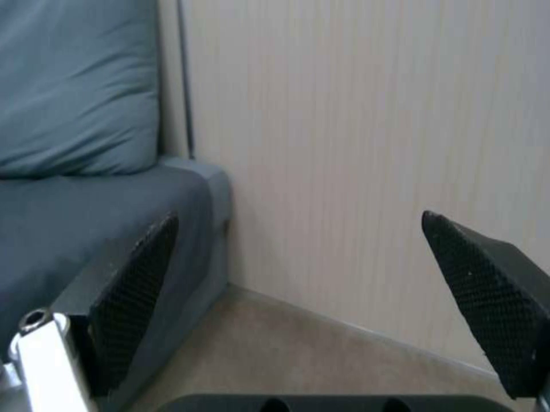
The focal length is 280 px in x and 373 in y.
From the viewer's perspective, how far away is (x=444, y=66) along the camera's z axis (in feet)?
1.563

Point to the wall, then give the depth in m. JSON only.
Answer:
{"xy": [355, 143], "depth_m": 0.577}

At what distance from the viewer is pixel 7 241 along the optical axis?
386 millimetres

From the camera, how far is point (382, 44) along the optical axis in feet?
1.656

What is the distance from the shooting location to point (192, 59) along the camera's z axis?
67.7cm

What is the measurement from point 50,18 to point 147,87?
212 millimetres

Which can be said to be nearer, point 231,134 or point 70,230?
point 70,230

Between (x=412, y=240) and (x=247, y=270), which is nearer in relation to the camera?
(x=412, y=240)

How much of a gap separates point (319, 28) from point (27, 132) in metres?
0.622

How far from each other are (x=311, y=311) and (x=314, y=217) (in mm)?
210

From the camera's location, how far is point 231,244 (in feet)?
2.616

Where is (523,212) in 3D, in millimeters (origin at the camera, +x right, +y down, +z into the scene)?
(442, 8, 492)

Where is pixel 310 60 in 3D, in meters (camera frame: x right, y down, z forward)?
(0.070, -0.224, 0.565)

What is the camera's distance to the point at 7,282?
1.050 ft

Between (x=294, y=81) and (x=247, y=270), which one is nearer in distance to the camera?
(x=294, y=81)

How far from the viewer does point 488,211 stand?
20.22 inches

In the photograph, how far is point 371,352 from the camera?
25.59 inches

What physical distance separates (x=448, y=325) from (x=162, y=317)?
0.603 meters
